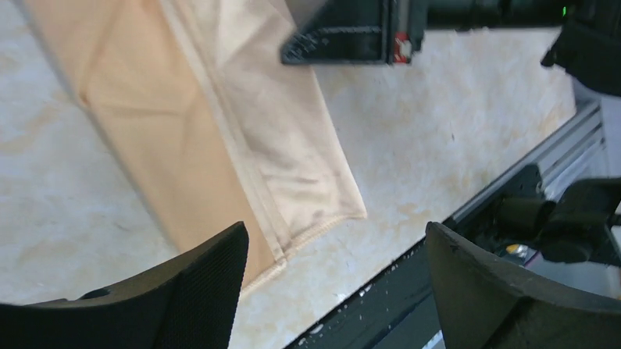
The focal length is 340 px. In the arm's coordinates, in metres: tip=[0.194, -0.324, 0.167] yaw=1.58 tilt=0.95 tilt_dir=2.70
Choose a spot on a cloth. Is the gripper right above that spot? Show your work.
Cloth: pixel (228, 152)
Where the gripper would land: (240, 202)
Offset right in the picture ≈ -0.011 m
Offset up in the picture ≈ 0.041 m
Picture right, in the arm's axes = (cos(yaw), sin(yaw)) = (cos(1.58), sin(1.58)) = (-0.009, 1.000)
Picture up, in the arm's axes = (-sin(yaw), cos(yaw)) = (-1.000, -0.009)
Move = offset right * picture right + offset up * picture up = -0.011 * (-0.009, 1.000) + 0.041 * (-1.000, -0.009) = (-0.041, -0.011) m
Target = tip + move = (0.194, -0.324) + (-0.041, -0.011) = (0.153, -0.335) m
Distance to move = sqrt((-0.041)^2 + (-0.011)^2) = 0.042 m
Lined up (within 0.02 m)? 0.042 >= 0.02, so no
